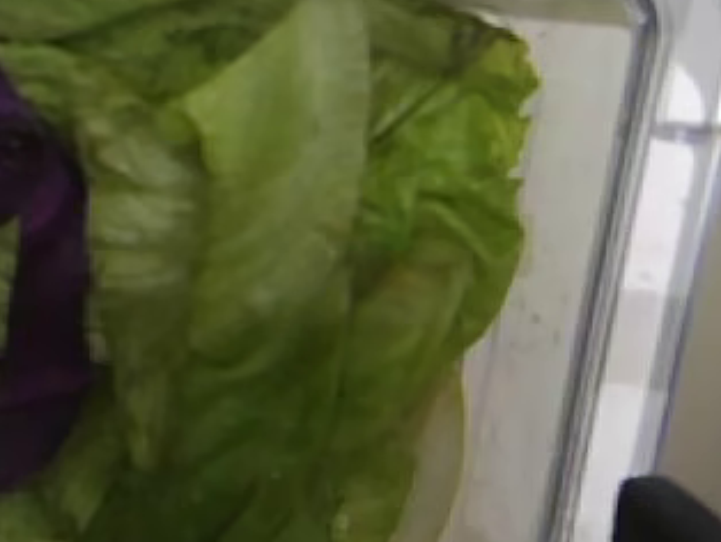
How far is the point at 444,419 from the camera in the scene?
0.611 feet

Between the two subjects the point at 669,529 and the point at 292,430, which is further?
the point at 292,430

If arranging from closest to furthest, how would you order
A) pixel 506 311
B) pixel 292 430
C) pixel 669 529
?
1. pixel 669 529
2. pixel 292 430
3. pixel 506 311

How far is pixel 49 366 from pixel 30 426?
1.1 cm

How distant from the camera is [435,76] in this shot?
165mm

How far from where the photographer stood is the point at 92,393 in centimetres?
17.1

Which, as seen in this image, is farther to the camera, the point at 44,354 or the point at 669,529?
the point at 44,354

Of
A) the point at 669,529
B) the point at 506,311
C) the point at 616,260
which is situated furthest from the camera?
the point at 506,311

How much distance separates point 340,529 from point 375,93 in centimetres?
6.6

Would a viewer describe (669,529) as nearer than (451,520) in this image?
Yes

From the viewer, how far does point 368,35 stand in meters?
0.151

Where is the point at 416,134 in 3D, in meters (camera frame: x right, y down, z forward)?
(0.008, -0.020, 0.164)

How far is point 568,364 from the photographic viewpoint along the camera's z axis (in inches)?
5.86

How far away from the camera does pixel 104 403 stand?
0.559 ft

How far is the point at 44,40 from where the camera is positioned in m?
0.161

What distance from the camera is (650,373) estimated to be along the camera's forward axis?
0.145 metres

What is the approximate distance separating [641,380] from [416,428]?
4.6 cm

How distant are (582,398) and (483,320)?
30 mm

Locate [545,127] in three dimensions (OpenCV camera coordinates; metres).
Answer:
(0.030, -0.023, 0.183)

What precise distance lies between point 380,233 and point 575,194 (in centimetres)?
4.3

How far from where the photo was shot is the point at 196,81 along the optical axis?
5.88 inches

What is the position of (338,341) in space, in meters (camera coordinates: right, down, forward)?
(-0.003, 0.010, 0.158)

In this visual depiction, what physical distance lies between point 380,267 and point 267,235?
1.7 centimetres
